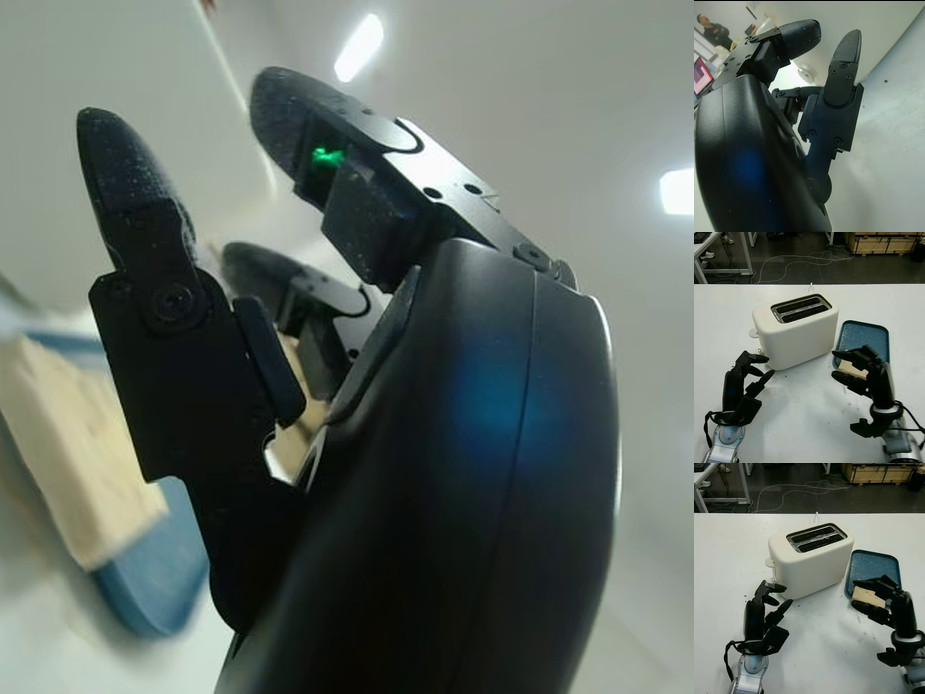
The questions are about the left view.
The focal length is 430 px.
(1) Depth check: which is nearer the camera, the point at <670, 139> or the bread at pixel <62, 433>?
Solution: the bread at pixel <62, 433>
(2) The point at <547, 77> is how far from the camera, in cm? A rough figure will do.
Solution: 206 centimetres
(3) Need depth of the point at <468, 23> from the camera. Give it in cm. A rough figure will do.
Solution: 218 centimetres
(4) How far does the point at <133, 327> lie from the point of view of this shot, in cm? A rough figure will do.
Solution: 7 centimetres
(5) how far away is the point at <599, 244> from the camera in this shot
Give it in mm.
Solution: 2338 millimetres
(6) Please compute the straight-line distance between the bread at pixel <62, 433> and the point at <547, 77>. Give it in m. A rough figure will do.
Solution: 2.51 metres
